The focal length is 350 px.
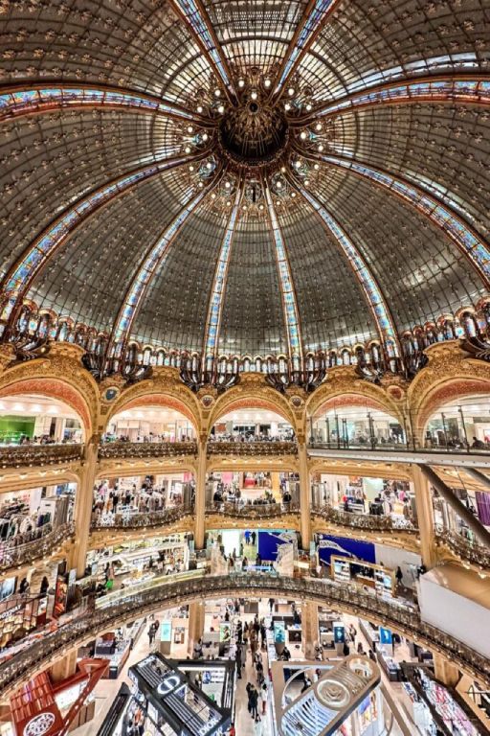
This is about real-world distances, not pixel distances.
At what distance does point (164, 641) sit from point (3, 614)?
41.6 ft

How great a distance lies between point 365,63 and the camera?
1616 cm

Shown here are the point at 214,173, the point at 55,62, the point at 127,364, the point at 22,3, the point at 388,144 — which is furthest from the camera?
the point at 127,364

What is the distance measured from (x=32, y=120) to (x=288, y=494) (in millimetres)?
30574

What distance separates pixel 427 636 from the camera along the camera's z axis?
18.9 m

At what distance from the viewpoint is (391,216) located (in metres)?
23.0

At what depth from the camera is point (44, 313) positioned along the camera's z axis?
2291 cm

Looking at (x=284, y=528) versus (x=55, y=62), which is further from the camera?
(x=284, y=528)

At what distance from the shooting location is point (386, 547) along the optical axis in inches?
1053

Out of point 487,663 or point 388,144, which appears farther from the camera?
point 388,144

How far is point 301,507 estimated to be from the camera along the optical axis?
27.9 metres

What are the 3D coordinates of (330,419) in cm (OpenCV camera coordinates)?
(747, 447, 3014)

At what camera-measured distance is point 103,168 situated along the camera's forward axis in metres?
20.0

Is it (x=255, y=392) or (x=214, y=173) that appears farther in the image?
(x=255, y=392)

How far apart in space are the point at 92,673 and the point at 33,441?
15.0m

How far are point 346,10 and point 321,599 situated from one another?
103 feet

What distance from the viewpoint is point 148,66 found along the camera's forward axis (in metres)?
16.4

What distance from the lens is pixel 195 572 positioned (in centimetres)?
2464

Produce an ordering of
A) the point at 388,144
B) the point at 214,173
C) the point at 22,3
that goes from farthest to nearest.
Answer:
the point at 214,173, the point at 388,144, the point at 22,3

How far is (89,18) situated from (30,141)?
5.93 m

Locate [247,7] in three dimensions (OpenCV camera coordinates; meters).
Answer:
(0.10, -15.51, 14.88)

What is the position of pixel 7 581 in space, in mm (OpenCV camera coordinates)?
(-14236, 12746, 20688)

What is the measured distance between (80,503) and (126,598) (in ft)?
22.2
